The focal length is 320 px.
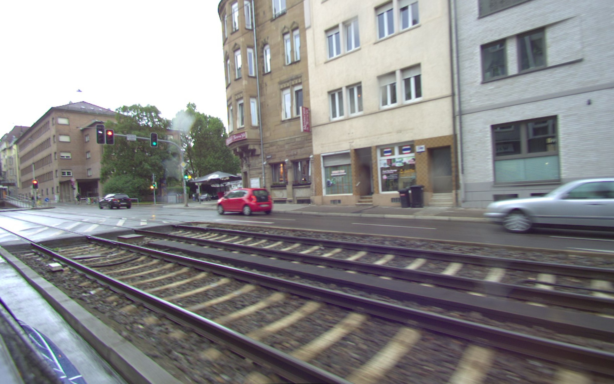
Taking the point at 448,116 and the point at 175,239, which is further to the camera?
the point at 448,116

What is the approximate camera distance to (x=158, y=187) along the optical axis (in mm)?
54832

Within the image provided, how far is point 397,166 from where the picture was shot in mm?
16569

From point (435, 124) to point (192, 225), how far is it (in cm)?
1188

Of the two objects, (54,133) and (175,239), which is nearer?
(175,239)

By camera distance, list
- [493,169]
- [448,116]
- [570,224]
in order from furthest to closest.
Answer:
[448,116], [493,169], [570,224]

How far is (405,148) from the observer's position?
16255mm

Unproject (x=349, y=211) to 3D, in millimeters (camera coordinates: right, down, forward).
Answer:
(2369, 1013, 16057)

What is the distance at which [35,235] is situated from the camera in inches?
469

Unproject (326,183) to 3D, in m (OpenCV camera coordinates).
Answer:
(1.48, -0.46, 19.74)

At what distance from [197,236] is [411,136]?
11.0 m

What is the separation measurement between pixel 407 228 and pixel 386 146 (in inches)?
296

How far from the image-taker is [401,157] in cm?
1637

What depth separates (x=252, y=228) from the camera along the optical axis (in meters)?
10.9

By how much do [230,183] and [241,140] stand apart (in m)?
13.2

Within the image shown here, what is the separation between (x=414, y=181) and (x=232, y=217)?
9809 mm

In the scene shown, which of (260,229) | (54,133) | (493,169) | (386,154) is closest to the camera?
(260,229)

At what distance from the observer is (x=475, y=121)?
13761 mm

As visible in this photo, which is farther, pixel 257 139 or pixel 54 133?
pixel 54 133

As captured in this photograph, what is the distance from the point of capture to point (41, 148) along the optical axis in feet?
235

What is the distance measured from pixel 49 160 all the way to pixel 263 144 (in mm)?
67266

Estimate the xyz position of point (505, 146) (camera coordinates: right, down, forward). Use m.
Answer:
(8.45, -1.81, 13.29)

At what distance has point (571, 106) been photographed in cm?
1169
